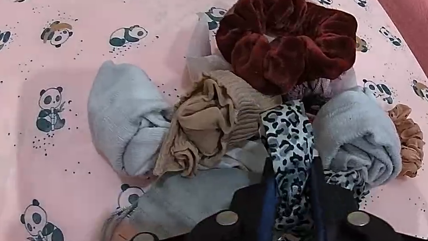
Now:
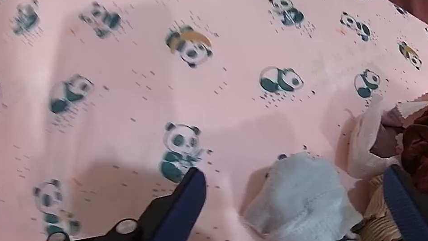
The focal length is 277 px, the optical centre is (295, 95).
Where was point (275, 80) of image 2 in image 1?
[122, 37]
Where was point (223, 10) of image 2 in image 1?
[82, 0]
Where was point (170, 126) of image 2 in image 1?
[43, 91]
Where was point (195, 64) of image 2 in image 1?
[60, 45]
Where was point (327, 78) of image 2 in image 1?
[170, 23]
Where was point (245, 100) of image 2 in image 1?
[96, 57]
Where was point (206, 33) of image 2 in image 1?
[69, 21]
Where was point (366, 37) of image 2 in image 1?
out of view
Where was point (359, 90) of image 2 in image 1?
[205, 25]
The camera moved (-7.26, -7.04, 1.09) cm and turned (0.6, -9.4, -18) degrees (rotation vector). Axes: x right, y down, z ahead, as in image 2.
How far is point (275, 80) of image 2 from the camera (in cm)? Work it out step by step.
Same point in image 1: (122, 37)
Lens distortion: too large to triangulate
Depth by eye ~ 19.8 cm
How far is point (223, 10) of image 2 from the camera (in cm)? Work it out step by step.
Same point in image 1: (82, 0)
Lens distortion: too large to triangulate
Depth by eye ~ 20.8 cm
